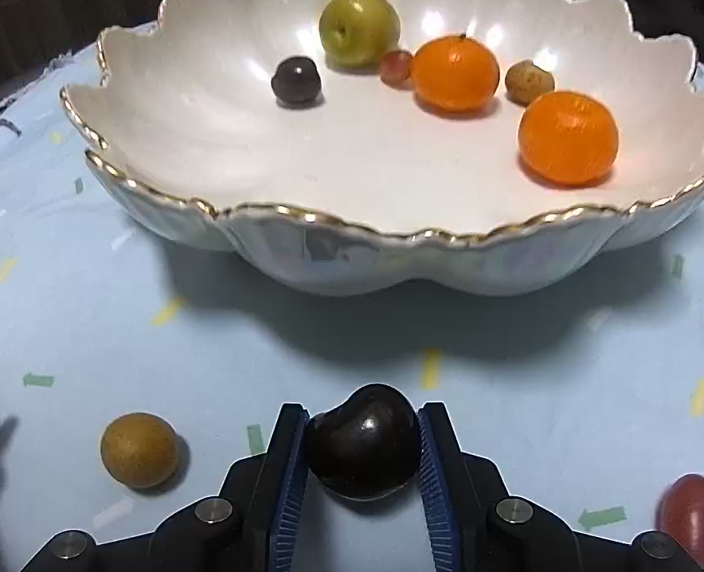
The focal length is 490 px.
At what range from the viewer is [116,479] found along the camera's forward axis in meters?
0.120

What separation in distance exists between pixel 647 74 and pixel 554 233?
169 millimetres

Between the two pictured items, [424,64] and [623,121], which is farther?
[424,64]

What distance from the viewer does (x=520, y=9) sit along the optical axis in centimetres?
25.5

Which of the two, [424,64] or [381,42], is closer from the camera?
[424,64]

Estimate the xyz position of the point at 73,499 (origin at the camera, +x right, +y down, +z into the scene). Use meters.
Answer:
(-0.085, 0.065, 0.122)

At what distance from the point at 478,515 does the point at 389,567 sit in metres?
0.048

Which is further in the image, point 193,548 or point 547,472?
point 547,472

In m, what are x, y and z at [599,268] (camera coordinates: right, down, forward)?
(0.096, -0.007, 0.174)

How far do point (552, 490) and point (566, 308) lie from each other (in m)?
0.067

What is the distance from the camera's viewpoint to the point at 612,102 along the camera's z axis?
213 millimetres

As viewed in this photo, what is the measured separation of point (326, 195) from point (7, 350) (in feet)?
0.481

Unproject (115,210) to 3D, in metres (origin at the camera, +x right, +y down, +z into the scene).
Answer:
(-0.110, -0.035, 0.208)

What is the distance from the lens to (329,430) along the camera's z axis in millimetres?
113

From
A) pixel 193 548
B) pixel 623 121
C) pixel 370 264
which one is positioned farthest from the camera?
pixel 623 121

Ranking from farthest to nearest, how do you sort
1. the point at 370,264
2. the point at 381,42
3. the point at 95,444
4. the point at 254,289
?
the point at 381,42, the point at 254,289, the point at 95,444, the point at 370,264

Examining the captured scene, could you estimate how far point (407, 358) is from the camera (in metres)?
0.154

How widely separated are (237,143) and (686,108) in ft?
0.683

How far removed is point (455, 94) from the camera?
224 mm

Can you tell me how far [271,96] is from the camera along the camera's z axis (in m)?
0.258

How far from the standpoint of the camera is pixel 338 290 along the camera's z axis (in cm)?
13.7

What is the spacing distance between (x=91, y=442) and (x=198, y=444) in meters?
0.038

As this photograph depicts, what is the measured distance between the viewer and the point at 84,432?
0.452 ft
